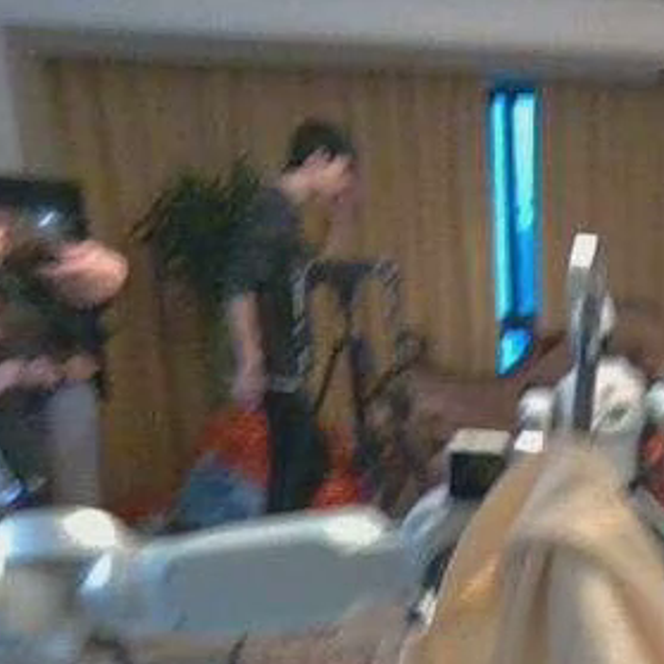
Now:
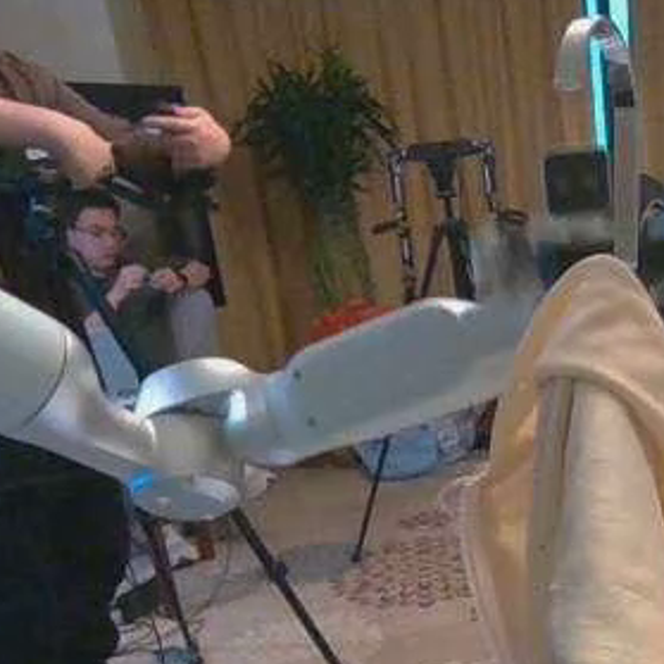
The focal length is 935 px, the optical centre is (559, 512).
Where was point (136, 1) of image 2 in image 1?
[44, 98]
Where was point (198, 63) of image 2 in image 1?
[103, 161]
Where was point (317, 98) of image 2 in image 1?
[222, 205]
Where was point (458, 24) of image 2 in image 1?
[368, 149]
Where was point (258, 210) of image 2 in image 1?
[152, 309]
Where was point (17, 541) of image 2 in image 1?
out of view
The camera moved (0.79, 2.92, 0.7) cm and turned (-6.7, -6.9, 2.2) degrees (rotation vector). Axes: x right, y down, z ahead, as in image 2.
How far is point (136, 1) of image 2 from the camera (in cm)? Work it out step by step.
Match in image 1: (44, 98)
Lens distortion: too large to triangulate
Estimated depth ≈ 411.9 cm
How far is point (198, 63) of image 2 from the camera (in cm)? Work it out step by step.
Match in image 1: (103, 161)
Lens distortion: small
Without the rotation = (103, 161) rotated by (6.7, 6.9, -2.2) degrees = (202, 68)
Parallax in y = 68 − 63 = 5 px, too small to triangulate
Estimated depth ≈ 433.4 cm
